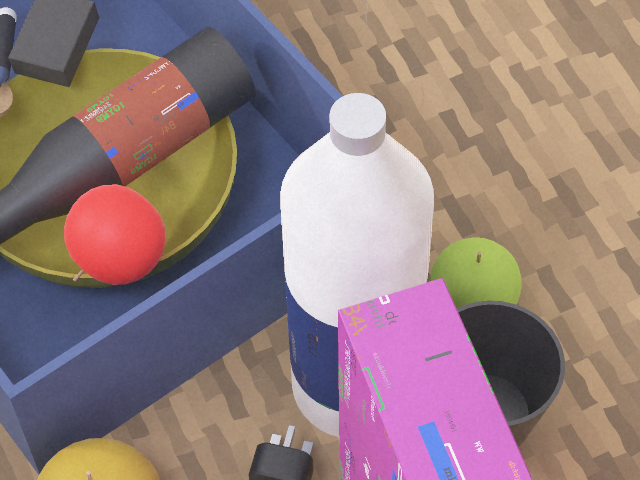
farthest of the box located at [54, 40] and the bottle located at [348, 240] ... box
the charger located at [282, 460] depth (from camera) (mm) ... 1069
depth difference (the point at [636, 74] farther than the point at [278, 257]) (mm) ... 177
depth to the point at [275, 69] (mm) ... 1179
